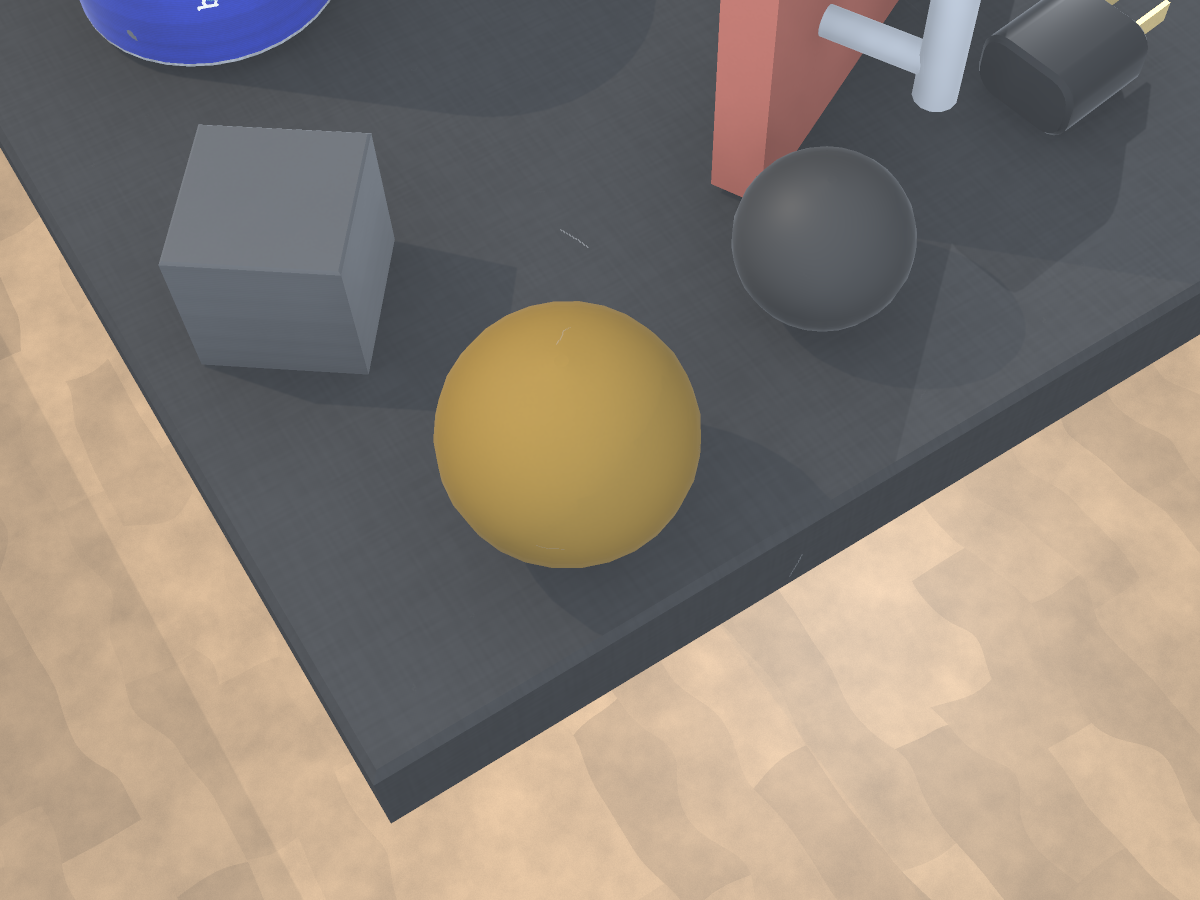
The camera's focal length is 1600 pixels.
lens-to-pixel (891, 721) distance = 127.5 cm
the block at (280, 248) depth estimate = 35.2 cm
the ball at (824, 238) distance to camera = 35.3 cm
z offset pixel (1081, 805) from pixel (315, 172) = 87.3 cm
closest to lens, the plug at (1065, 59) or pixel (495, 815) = The plug at (1065, 59)
